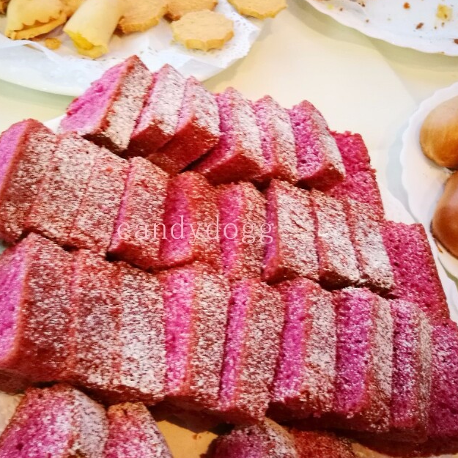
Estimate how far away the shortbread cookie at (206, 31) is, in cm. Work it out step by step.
Edge pixels: (171, 31), (234, 31)
True size: about 5.7 cm
Apparent size = 234 - 171 = 63 px
Focal length: about 610 px
Distance from the camera = focal length * true size / apparent size = 610 * 5.7 / 63 = 55.2 cm
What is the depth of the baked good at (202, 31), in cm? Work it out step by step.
Edge pixels: (171, 30), (233, 30)
True size: about 5.7 cm
Apparent size = 233 - 171 = 62 px
Distance from the camera = focal length * true size / apparent size = 610 * 5.7 / 62 = 56.1 cm
